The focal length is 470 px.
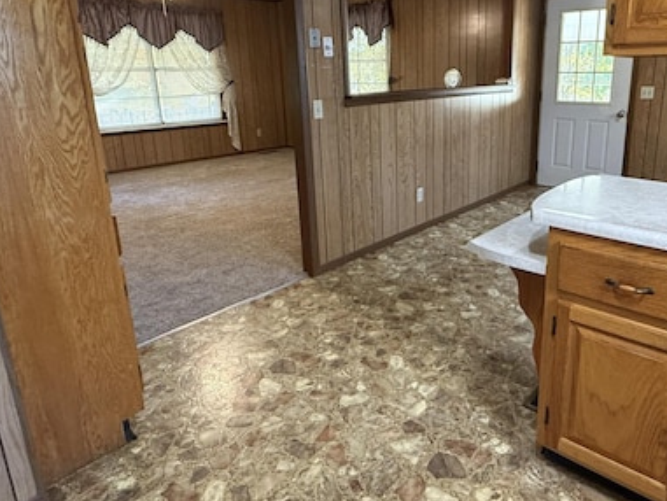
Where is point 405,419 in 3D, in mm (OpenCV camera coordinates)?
(306, 654, 1921)

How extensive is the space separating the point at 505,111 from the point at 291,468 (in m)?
3.86

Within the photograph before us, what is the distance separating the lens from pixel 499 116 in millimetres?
4324

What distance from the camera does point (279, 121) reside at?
7.97 meters

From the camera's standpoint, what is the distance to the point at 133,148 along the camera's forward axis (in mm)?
6861

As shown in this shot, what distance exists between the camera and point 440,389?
2.05 meters

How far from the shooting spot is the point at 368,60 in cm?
649

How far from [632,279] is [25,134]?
178 centimetres

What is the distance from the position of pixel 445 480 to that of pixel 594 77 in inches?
165

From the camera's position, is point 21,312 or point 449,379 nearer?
point 21,312

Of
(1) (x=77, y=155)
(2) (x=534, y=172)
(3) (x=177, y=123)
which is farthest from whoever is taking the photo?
(3) (x=177, y=123)

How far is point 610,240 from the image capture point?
3.85ft

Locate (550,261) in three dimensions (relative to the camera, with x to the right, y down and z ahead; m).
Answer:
(0.65, 0.03, 1.32)

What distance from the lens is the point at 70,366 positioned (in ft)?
5.83

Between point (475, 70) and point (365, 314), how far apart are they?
3957 mm

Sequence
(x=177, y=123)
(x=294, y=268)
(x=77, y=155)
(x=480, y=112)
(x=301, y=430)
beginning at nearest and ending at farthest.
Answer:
(x=77, y=155) → (x=301, y=430) → (x=294, y=268) → (x=480, y=112) → (x=177, y=123)

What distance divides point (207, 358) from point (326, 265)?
1.06 meters

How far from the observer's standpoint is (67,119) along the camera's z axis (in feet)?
5.18

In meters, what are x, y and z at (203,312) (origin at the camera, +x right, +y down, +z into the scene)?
(-0.70, 0.33, 2.92)

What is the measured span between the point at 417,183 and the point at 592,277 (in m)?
2.59

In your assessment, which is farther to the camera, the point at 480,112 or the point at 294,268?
the point at 480,112

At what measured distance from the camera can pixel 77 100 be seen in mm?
1586

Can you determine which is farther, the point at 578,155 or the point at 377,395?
the point at 578,155
